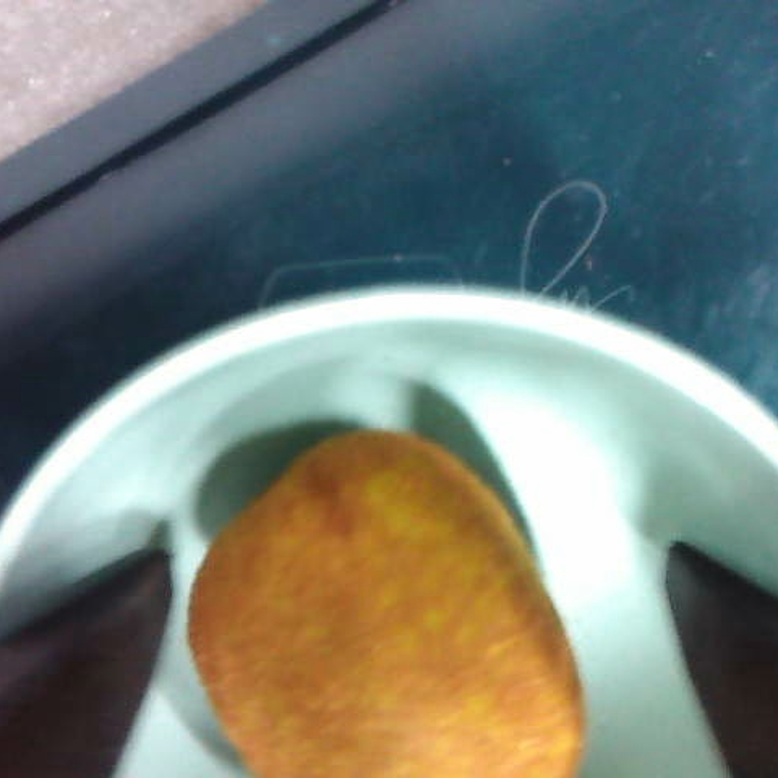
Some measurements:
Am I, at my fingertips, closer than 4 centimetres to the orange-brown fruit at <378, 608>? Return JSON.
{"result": true}
